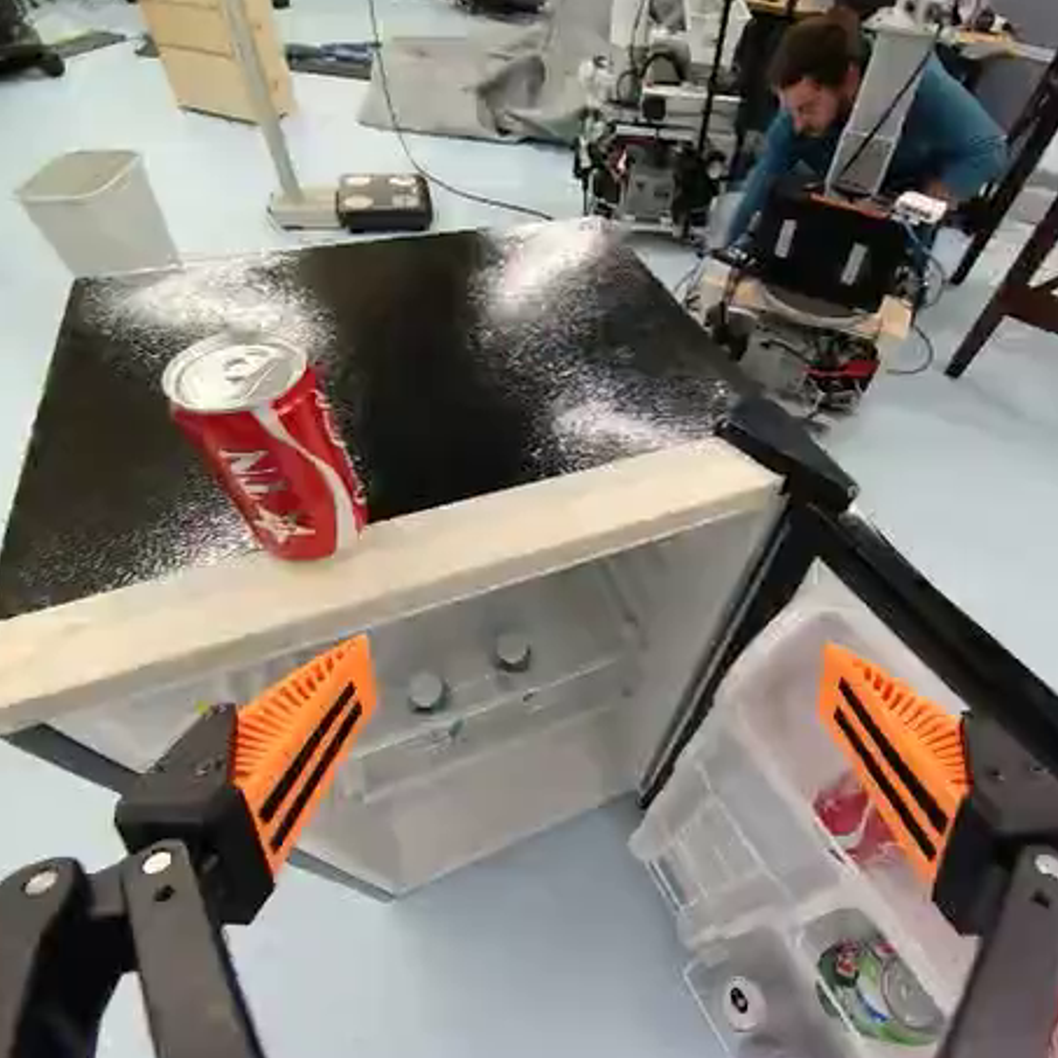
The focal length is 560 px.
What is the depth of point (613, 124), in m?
1.959
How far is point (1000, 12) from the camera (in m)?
2.346
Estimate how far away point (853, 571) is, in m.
0.343
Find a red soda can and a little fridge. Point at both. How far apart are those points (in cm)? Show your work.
Red soda can: pixel (272, 451), depth ≈ 25.5 cm
Little fridge: pixel (395, 540), depth ≈ 31.7 cm
Difference in the image plane ≈ 5.4 cm
Depth difference = 31.7 - 25.5 = 6.2 cm
Distance = sqrt(difference in the image plane^2 + depth difference^2) = sqrt(5.4^2 + 6.2^2) = 8.2 cm
